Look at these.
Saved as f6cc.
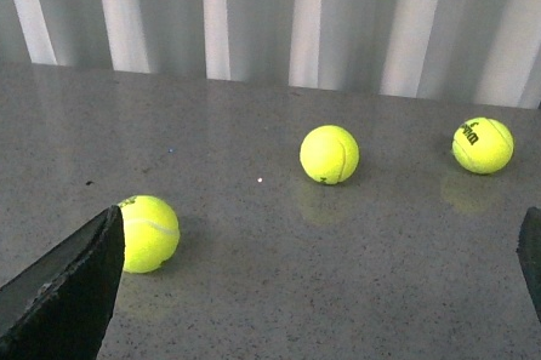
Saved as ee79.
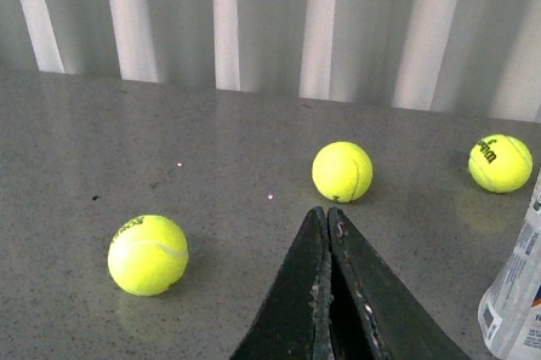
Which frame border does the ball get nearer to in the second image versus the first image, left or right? Left.
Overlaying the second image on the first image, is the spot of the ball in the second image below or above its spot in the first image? Below.
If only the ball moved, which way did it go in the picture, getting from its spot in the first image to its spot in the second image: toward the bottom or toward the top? Toward the bottom.
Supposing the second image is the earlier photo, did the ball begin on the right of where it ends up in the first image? No.
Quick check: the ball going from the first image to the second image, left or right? Left.
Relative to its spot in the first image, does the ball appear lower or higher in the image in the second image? Lower.
